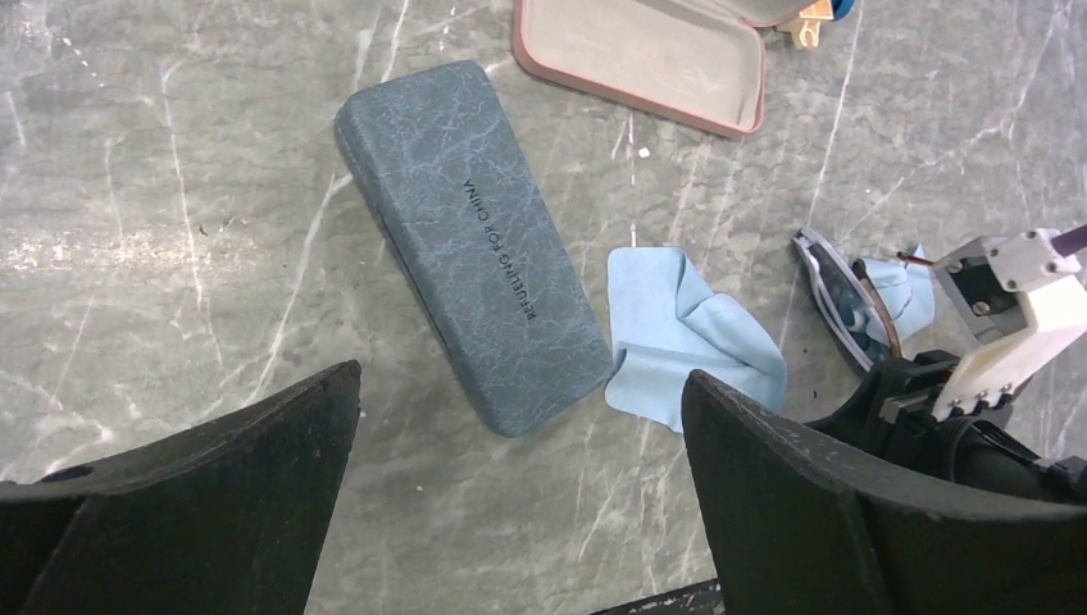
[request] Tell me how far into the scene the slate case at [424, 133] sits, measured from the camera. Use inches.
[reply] Approximately 9.0 inches.
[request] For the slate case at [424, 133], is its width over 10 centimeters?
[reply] no
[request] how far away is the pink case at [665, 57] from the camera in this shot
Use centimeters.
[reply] I'd estimate 32.7 centimeters.
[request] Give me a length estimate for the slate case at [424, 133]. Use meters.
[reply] I'd say 0.158 meters.
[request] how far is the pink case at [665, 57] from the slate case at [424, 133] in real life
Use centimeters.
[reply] About 17.4 centimeters.
